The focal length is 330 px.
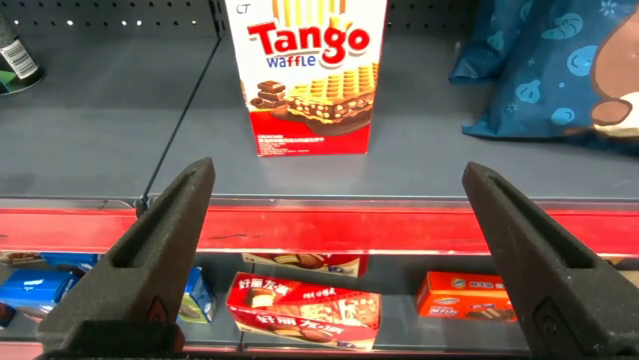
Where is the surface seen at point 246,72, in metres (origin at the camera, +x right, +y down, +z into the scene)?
(-0.045, -0.074, 0.217)

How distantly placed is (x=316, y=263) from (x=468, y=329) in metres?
0.29

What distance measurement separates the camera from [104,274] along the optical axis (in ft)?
0.23

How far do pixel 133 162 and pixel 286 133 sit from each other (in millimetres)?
135

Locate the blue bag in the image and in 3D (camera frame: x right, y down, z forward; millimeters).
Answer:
(544, 69), at (170, -84, 237)

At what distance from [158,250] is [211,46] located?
390 millimetres

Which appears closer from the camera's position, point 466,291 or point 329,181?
point 329,181

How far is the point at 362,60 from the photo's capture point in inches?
8.48

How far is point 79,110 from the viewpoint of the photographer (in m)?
0.33

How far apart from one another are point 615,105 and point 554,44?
0.193 ft

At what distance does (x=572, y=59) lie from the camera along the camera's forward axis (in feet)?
0.74

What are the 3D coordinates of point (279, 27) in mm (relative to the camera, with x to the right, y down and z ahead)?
(-21, -94, 197)

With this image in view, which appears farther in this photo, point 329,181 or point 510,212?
point 329,181

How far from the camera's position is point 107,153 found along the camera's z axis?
0.29 meters

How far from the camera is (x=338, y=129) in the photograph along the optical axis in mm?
258

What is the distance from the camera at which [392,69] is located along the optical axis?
37.0 centimetres

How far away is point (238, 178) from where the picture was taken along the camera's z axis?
0.26 meters

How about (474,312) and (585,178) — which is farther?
(474,312)
